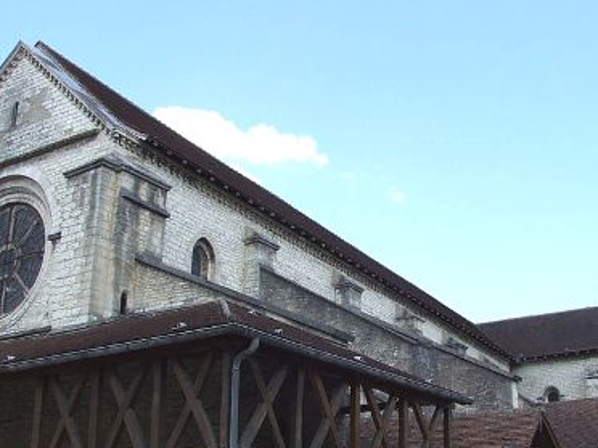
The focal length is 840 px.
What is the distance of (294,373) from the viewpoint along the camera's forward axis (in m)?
12.7

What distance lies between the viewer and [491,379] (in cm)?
2928

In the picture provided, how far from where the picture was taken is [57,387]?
38.7ft

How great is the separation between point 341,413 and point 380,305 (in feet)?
34.5

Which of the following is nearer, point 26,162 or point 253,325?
point 253,325

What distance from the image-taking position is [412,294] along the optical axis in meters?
26.5

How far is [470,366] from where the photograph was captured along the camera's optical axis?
27.7 m

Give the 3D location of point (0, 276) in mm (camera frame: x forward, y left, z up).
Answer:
(18242, 6244, -1142)

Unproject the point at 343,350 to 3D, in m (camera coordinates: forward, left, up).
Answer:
(13.72, -0.73, -2.09)

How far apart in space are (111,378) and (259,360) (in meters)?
2.24

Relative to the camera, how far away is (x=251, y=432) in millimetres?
10069

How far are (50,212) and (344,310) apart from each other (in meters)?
7.43

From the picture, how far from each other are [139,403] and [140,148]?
6290mm

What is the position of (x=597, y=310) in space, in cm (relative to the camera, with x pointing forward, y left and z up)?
(3604, -1317, -381)

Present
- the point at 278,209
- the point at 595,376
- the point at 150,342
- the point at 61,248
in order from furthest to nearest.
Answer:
1. the point at 595,376
2. the point at 278,209
3. the point at 61,248
4. the point at 150,342

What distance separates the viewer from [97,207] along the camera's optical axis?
1621cm

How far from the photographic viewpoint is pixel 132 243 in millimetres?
16380

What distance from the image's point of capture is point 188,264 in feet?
58.7

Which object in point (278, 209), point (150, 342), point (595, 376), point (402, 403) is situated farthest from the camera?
point (595, 376)

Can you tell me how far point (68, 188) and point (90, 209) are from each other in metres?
1.14

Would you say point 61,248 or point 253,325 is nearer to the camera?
point 253,325

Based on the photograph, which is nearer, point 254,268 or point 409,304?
point 254,268

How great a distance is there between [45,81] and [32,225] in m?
3.37
